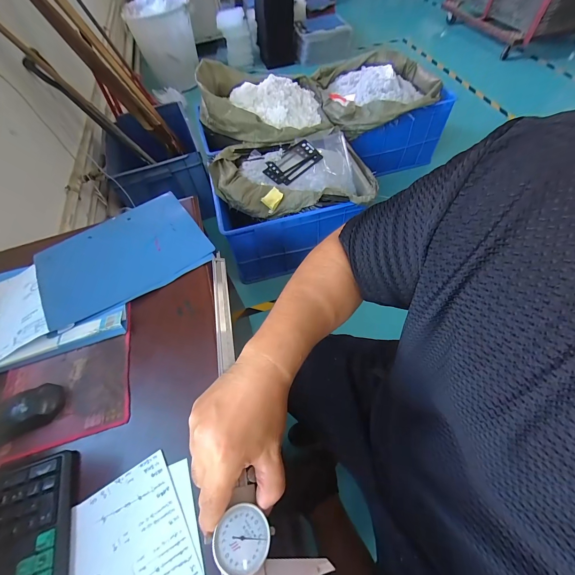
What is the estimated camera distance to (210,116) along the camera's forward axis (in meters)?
1.24

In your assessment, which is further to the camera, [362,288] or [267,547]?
[362,288]

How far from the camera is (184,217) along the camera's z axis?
0.62 m

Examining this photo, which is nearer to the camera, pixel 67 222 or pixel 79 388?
pixel 79 388

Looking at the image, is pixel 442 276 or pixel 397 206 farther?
pixel 397 206

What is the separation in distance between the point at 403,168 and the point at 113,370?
5.411 feet

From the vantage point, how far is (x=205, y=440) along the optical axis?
0.734ft

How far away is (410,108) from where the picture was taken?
1267 millimetres

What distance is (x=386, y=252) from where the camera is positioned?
28.2 cm

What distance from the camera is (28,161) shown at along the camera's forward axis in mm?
967

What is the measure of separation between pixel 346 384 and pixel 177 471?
29.2cm

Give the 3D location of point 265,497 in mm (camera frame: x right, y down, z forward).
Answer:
(-18, 172, 232)

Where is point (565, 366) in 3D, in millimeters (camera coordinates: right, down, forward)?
(160, 45, 163)

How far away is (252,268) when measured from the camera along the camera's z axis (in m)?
1.21

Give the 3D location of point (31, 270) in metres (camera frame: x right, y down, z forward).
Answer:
(-0.522, -0.035, 0.576)

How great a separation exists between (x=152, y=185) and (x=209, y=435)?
1313 millimetres

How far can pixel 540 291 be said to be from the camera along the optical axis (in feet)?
0.57

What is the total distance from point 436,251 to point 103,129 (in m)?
1.69

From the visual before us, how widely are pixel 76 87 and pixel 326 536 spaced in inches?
81.55

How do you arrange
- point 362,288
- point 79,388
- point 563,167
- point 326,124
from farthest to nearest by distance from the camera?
point 326,124
point 79,388
point 362,288
point 563,167

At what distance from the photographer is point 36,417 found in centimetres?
41.6

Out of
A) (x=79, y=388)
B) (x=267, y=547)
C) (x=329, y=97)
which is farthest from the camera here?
(x=329, y=97)

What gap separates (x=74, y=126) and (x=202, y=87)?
597 millimetres
